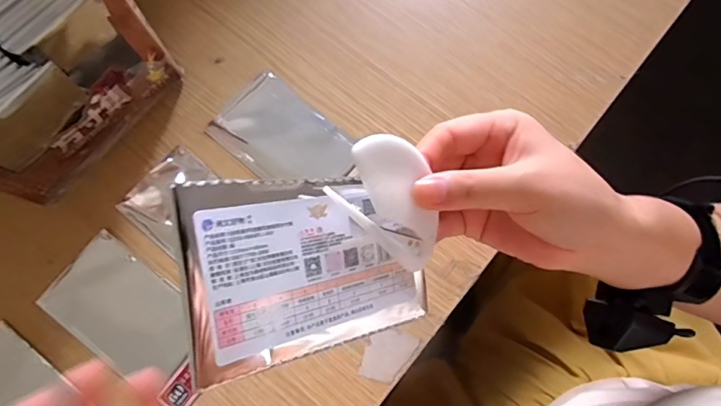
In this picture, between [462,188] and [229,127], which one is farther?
[229,127]

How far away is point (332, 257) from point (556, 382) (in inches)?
13.82

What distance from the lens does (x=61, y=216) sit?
1.284 feet

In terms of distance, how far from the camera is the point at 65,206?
39.3cm

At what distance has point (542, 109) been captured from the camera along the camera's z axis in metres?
0.39

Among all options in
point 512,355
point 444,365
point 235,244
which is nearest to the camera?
point 235,244

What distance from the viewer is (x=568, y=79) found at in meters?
0.40

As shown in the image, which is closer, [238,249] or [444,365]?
[238,249]

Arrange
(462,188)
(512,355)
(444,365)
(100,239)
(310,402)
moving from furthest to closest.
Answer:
1. (444,365)
2. (512,355)
3. (100,239)
4. (310,402)
5. (462,188)

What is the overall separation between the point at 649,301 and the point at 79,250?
42.4 centimetres

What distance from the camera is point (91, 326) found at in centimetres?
36.3

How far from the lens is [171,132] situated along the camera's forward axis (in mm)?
408

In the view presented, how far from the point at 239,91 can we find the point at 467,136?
0.25 meters

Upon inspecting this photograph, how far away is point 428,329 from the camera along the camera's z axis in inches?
13.75

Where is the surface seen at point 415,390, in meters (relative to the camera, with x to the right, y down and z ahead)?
(0.072, 0.239, 0.579)

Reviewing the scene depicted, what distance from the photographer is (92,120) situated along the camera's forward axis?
0.37m

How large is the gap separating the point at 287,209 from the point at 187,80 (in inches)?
11.21

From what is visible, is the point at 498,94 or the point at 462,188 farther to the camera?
the point at 498,94

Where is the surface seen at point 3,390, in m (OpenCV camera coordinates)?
(-0.259, 0.137, 0.345)

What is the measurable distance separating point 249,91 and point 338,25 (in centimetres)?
10.3

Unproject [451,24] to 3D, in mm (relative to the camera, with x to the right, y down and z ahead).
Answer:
(84, -162, 418)

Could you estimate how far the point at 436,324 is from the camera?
1.147 ft

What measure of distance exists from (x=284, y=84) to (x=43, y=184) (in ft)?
0.68
